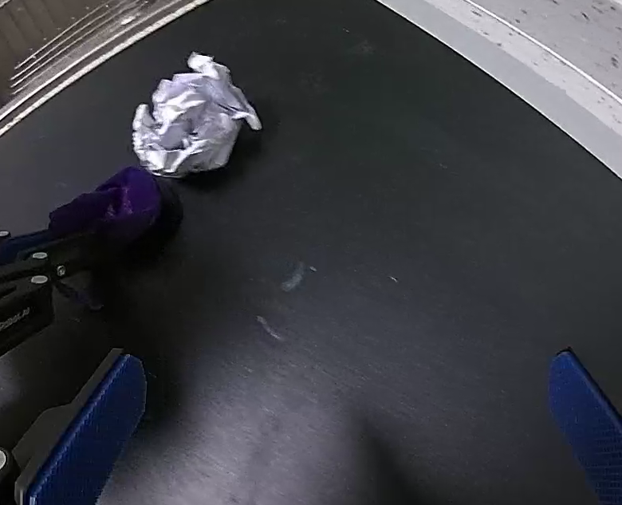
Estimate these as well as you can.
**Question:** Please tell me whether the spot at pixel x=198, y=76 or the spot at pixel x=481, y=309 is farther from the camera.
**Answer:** The spot at pixel x=198, y=76

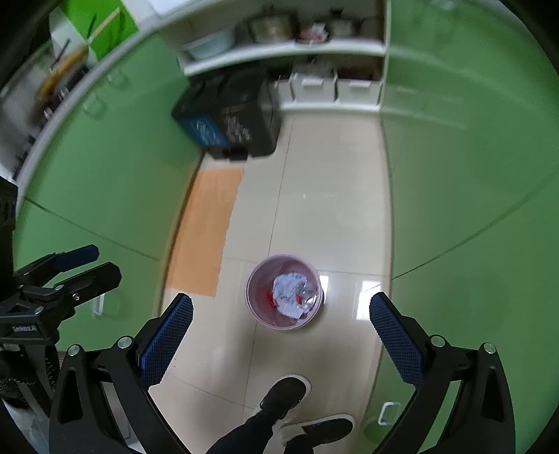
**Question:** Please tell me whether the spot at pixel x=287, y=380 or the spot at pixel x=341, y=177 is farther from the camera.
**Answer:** The spot at pixel x=341, y=177

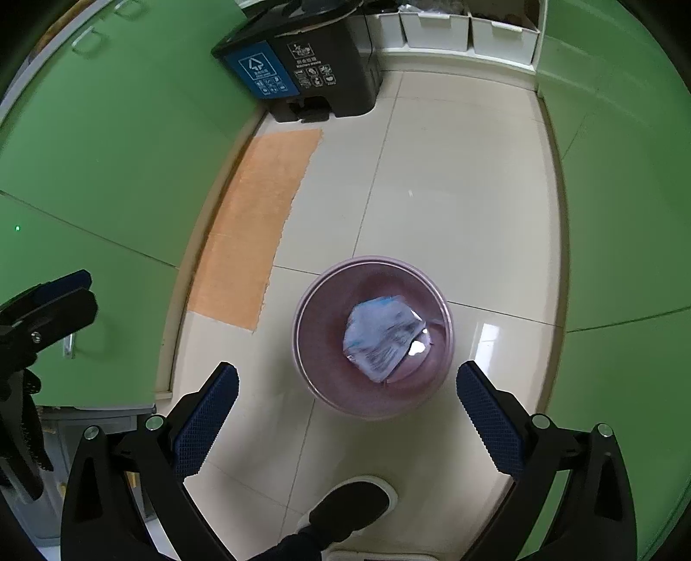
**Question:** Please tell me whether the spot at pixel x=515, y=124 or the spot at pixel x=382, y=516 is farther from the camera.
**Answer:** The spot at pixel x=515, y=124

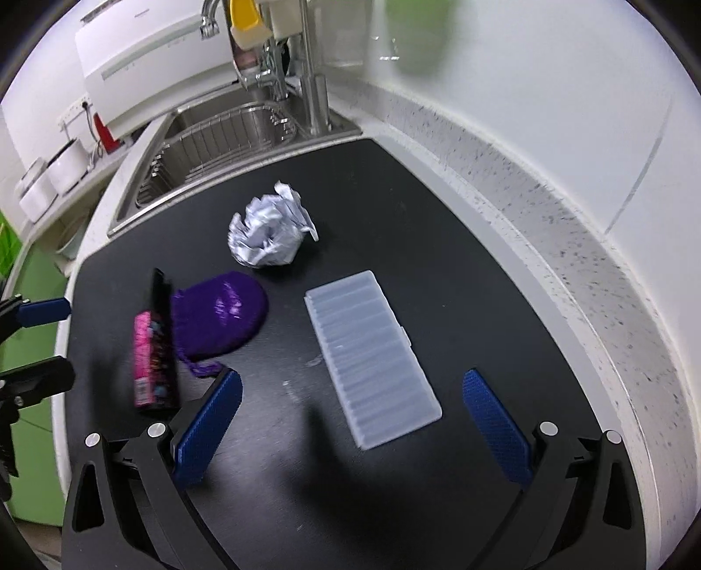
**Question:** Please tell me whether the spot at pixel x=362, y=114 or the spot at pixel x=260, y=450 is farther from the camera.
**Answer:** The spot at pixel x=362, y=114

